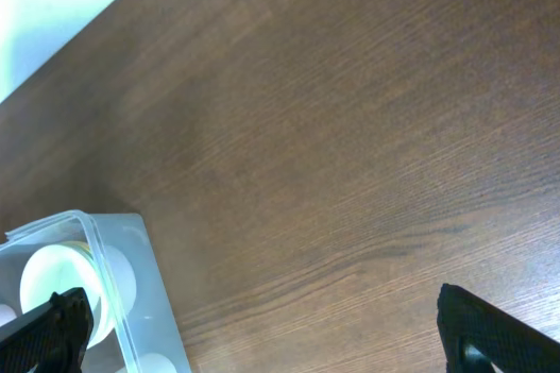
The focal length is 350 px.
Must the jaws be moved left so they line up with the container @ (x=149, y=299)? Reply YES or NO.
YES
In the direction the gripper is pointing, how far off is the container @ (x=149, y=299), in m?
about 0.215 metres
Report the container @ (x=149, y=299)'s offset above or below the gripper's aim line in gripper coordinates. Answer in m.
down: 0.203 metres
